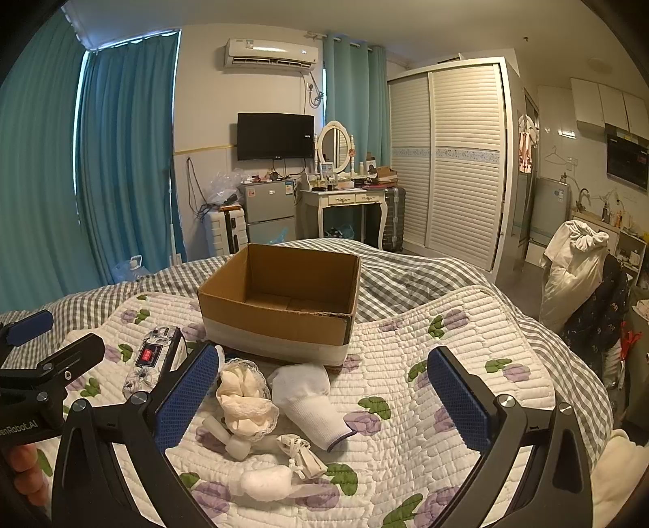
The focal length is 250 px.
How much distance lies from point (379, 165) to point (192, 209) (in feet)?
6.565

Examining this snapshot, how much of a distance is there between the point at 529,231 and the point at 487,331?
299.8 cm

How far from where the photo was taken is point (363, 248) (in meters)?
0.721

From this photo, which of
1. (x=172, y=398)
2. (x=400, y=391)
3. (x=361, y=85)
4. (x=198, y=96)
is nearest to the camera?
(x=172, y=398)

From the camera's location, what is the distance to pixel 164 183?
67.64 inches

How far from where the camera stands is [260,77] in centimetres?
171.2

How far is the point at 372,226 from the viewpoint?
2.538 m

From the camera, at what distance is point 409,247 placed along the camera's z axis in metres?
2.660

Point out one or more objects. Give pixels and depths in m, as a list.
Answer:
- cardboard box (280, 320): 0.305 m

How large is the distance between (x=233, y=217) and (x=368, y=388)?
1651 millimetres

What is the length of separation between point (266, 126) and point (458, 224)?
1953 mm

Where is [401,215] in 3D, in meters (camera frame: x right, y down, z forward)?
(0.808, -0.594, 2.479)

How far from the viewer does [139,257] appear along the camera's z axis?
4.580ft

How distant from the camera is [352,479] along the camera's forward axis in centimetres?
18.7

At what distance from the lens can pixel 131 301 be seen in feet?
1.385

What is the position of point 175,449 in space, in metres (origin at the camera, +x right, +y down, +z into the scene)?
(-0.166, 0.198, 0.190)

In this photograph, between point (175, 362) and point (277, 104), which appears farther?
point (277, 104)
